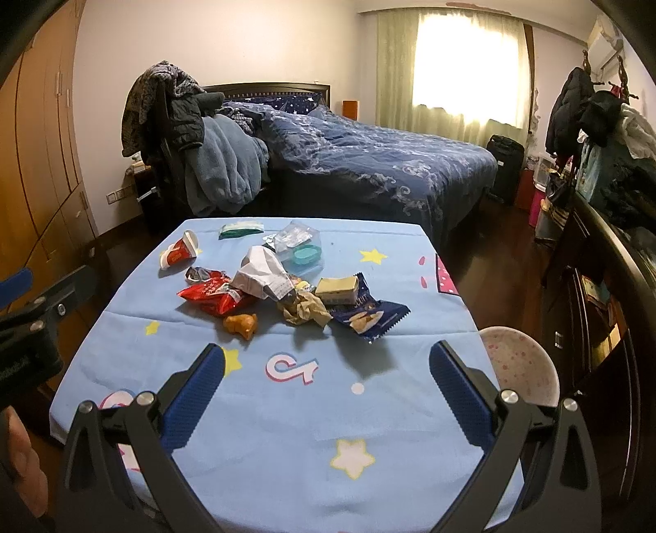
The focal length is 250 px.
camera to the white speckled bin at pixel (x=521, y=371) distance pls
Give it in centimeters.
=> Around 37.7 centimeters
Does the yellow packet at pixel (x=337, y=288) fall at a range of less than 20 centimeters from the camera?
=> No
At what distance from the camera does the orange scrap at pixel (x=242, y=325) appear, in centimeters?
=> Around 26.9 centimeters
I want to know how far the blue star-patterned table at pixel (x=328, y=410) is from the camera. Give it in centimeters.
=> Around 21.3 centimeters
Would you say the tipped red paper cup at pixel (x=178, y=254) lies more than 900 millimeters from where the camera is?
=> No
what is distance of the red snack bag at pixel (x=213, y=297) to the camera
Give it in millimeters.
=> Around 296 millimeters
